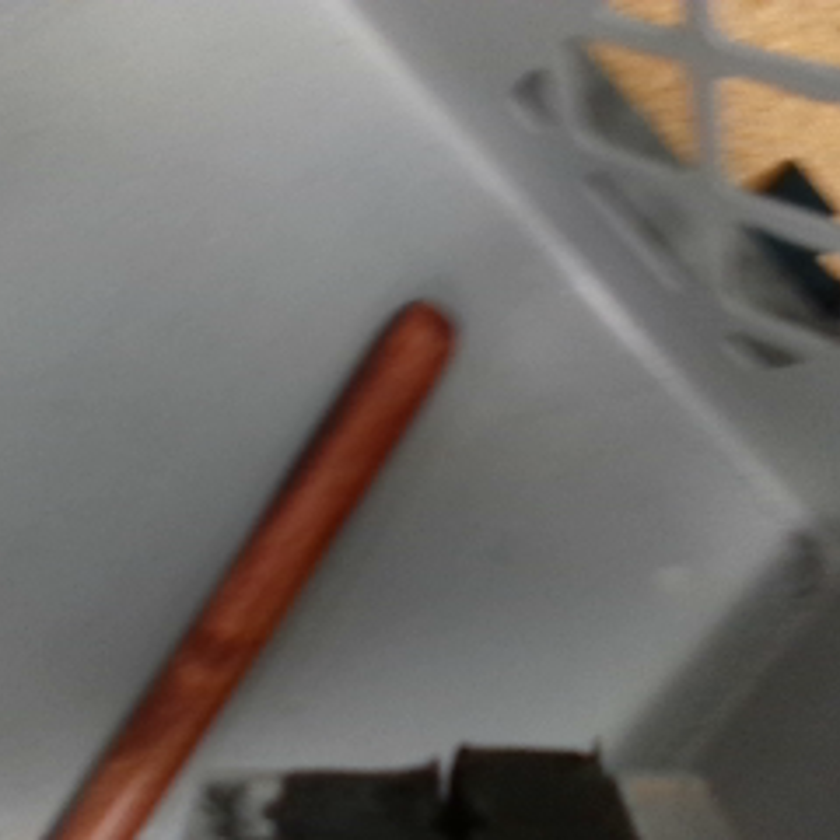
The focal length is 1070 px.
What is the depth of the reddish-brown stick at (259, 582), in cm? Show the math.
Real size ≈ 1.1 cm
Edges: (233, 565), (291, 604)
Size in pixels = sqrt((291 - 233)^2 + (604 - 565)^2) = 70 px
Distance = focal length * real size / size in pixels = 1070 * 1.1 / 70 = 16.8 cm
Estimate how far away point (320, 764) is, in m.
0.167
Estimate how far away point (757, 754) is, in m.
0.175
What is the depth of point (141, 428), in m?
0.164
